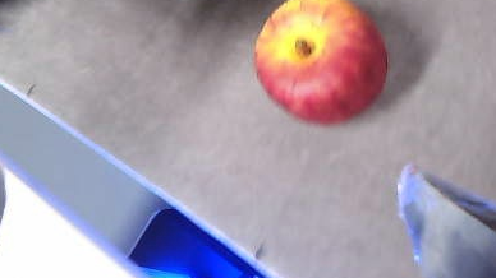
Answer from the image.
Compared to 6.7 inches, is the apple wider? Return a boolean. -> false
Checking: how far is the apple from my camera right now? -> 11.8 inches
